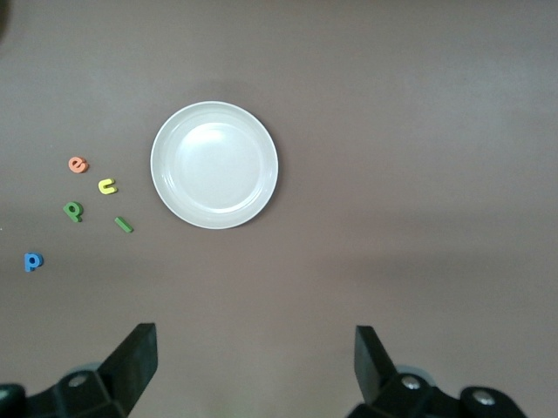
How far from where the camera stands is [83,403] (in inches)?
3.77

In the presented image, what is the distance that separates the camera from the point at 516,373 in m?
0.611

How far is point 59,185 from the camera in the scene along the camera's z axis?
558mm

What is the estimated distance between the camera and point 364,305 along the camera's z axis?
59.3 cm

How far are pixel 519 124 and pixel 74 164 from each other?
720 mm

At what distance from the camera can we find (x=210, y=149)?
540 millimetres

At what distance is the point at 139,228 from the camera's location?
57.2 cm

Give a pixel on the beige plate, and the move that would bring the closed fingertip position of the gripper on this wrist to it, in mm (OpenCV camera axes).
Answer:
(214, 165), offset (-98, -133, 381)

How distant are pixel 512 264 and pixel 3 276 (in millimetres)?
888

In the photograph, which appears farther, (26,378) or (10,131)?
(26,378)

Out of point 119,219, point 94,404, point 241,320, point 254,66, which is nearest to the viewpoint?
point 94,404

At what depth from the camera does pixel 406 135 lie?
53.7 cm

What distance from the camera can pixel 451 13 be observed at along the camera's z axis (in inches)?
19.74

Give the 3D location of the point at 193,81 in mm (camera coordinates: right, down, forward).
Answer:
(-137, -201, 524)

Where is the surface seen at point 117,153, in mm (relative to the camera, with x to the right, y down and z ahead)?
(-267, -93, 547)

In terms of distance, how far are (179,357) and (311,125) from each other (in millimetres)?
477

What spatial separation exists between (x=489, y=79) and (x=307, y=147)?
301mm

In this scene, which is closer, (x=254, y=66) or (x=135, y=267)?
(x=254, y=66)
